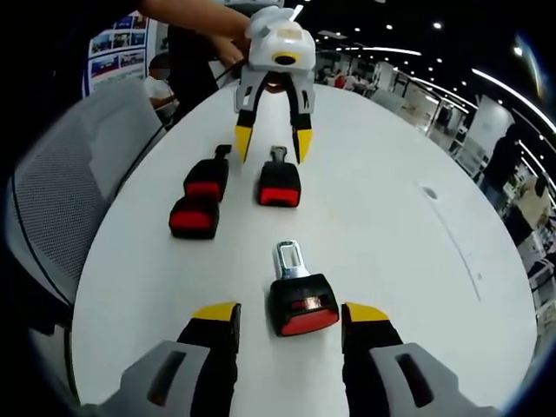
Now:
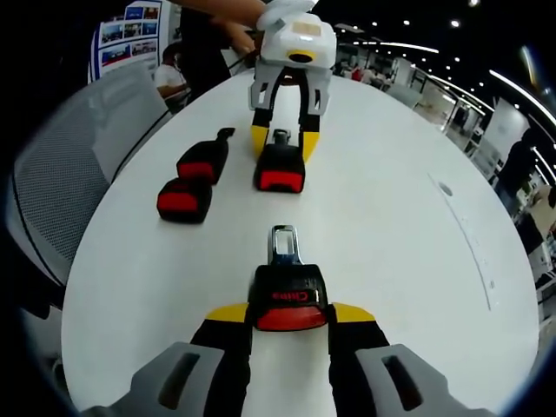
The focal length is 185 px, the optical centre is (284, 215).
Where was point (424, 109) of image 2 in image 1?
[407, 111]
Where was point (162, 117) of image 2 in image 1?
[157, 133]
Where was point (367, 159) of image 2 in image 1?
[355, 170]
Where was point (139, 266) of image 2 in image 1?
[154, 281]
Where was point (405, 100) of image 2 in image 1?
[389, 105]
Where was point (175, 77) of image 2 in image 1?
[162, 89]
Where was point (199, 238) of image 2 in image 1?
[210, 253]
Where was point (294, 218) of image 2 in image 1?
[294, 231]
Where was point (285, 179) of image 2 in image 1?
[283, 195]
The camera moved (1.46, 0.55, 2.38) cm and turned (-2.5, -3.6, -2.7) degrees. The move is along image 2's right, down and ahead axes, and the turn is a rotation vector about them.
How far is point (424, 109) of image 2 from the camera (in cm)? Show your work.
Match in image 1: (407, 111)
Lens distortion: too large to triangulate
Depth by eye ≈ 305.5 cm
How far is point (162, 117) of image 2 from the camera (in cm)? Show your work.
Match in image 1: (157, 133)
Lens distortion: too large to triangulate
Depth by eye ≈ 32.4 cm
